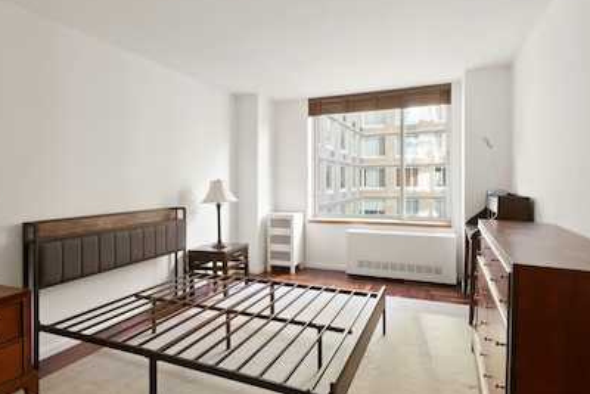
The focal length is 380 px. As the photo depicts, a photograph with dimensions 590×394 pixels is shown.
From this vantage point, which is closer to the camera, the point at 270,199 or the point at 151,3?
the point at 151,3

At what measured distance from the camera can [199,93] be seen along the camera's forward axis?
15.0ft

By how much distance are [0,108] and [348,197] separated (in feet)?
15.3

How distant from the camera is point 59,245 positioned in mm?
2701

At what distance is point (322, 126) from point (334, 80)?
4.25ft

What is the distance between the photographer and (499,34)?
333 cm

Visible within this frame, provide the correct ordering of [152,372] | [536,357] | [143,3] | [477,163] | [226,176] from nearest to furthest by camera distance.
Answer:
1. [536,357]
2. [152,372]
3. [143,3]
4. [477,163]
5. [226,176]

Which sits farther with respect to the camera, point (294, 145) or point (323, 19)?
point (294, 145)

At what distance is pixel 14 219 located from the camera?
8.38ft

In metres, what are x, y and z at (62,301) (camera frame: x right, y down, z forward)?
(-1.85, 0.83, 2.88)

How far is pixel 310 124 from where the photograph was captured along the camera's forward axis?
571 cm

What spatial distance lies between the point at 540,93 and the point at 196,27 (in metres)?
2.74

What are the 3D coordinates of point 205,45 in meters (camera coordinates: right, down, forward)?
(-0.82, -1.39, 3.39)

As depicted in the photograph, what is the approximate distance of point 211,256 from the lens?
4.06 metres

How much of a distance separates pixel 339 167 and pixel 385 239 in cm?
160

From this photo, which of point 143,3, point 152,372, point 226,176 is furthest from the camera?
point 226,176

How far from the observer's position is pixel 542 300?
134 centimetres

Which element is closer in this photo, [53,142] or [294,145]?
[53,142]

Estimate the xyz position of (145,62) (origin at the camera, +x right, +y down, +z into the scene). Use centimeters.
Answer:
(-152, -135, 371)

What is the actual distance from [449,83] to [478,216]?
177 centimetres

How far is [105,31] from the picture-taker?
9.94 feet

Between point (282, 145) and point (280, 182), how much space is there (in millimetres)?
571

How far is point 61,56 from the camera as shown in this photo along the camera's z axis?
2.86 metres
